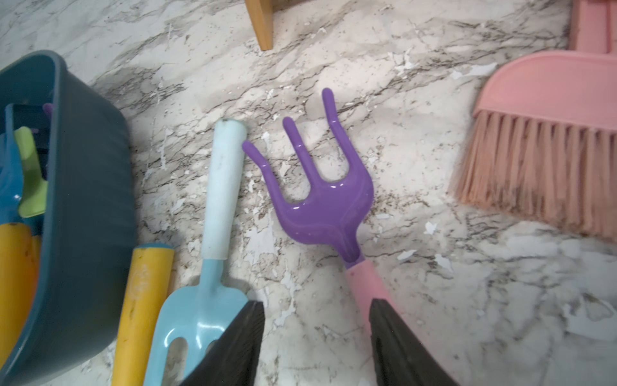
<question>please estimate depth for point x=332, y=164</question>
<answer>16.5 centimeters</answer>
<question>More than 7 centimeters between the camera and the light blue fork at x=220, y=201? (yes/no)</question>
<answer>Yes</answer>
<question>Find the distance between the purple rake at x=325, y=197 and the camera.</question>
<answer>15.3 centimeters</answer>
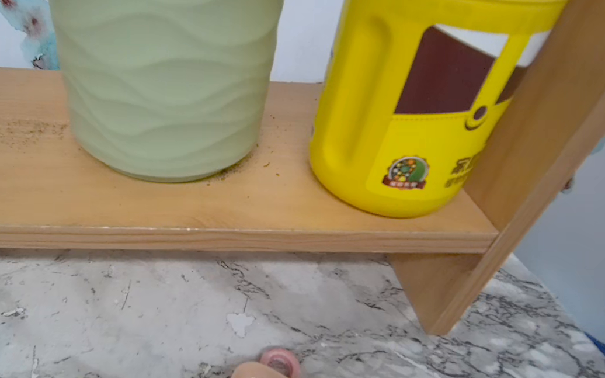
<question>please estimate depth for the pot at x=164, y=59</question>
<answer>14.4 centimeters</answer>
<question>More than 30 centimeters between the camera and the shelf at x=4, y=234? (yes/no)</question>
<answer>No</answer>
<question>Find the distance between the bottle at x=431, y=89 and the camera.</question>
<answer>16.2 centimeters</answer>
